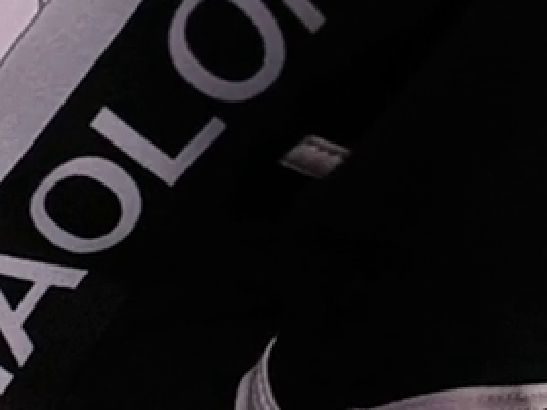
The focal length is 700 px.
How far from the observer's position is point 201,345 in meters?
0.12

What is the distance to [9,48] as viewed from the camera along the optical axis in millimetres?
133

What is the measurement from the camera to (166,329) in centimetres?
12.2

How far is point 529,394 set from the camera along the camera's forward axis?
12.4cm

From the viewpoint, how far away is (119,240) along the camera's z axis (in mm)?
120

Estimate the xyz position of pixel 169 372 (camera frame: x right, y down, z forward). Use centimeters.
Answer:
(-1.9, 3.0, 12.1)

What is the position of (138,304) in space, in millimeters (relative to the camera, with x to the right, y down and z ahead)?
(-24, 18, 123)

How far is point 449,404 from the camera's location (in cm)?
12.3

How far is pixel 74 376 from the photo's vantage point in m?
0.12

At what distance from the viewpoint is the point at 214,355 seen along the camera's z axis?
0.402ft

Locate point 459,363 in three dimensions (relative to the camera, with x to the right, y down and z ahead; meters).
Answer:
(0.032, 0.029, 0.118)

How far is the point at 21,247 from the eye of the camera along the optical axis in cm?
12.0
